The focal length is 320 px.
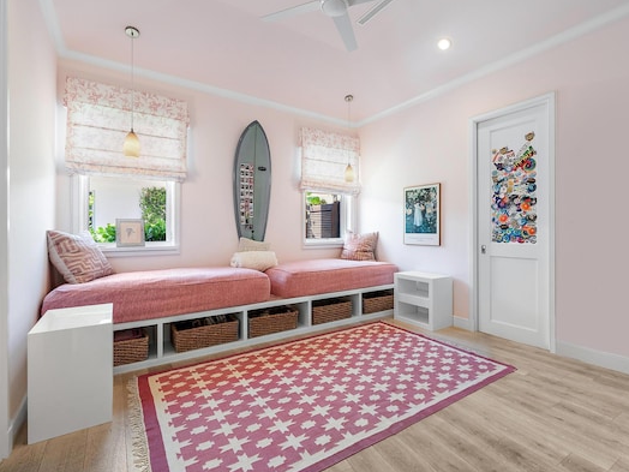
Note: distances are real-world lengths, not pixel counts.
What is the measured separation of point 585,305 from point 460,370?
3.94 ft

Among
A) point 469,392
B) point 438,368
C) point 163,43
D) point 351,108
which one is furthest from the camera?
point 351,108

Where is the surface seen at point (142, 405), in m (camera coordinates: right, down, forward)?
(-1.05, 1.04, 2.08)

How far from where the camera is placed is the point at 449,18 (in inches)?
105

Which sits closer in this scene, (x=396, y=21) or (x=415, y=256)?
(x=396, y=21)

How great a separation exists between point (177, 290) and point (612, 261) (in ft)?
11.5

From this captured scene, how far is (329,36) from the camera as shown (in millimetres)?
2982

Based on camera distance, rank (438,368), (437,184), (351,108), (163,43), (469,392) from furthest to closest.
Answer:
1. (351,108)
2. (437,184)
3. (163,43)
4. (438,368)
5. (469,392)

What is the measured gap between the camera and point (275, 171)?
13.9 feet

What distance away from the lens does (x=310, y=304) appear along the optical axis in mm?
3461

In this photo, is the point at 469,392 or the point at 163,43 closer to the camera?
the point at 469,392

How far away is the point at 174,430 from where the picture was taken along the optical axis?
180 centimetres

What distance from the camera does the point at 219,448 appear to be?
164 cm

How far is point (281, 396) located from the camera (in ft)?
6.96

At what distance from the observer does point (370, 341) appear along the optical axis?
10.2 ft

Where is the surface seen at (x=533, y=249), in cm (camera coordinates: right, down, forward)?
(206, 12, 290)

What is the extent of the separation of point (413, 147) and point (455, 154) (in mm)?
636

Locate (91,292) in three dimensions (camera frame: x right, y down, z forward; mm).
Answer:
(-1616, 409, 2468)

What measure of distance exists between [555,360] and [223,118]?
13.5 feet

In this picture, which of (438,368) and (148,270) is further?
(148,270)

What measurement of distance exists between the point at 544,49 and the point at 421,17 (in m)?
1.15

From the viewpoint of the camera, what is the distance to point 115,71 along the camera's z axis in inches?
130

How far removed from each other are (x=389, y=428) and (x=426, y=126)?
332 cm
